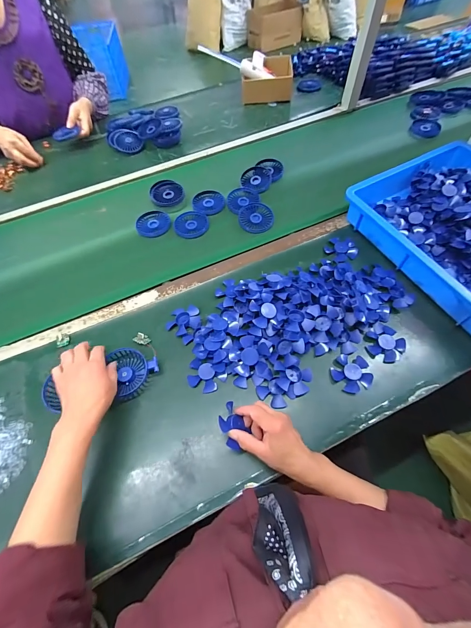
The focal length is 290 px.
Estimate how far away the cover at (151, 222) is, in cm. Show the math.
Edges: (135, 224), (171, 224)
Physical span ≈ 9.3 cm
Apparent span = 171 - 135 = 36 px
Distance from the camera = focal length * physical span / apparent span = 290 * 9.3 / 36 = 74.9 cm
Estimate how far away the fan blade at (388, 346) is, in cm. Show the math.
Edges: (366, 332), (398, 359)
Physical span ≈ 8.0 cm
Apparent span = sqrt((398 - 366)^2 + (359 - 332)^2) = 42 px
Distance from the camera = focal length * physical span / apparent span = 290 * 8.0 / 42 = 55.2 cm
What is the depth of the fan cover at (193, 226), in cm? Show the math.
Edges: (173, 224), (209, 224)
Physical span ≈ 9.2 cm
Apparent span = 209 - 173 = 36 px
Distance from the camera = focal length * physical span / apparent span = 290 * 9.2 / 36 = 74.1 cm
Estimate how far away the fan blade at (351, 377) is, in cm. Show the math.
Edges: (329, 375), (373, 375)
Physical span ≈ 7.9 cm
Apparent span = 373 - 329 = 44 px
Distance from the camera = focal length * physical span / apparent span = 290 * 7.9 / 44 = 52.1 cm
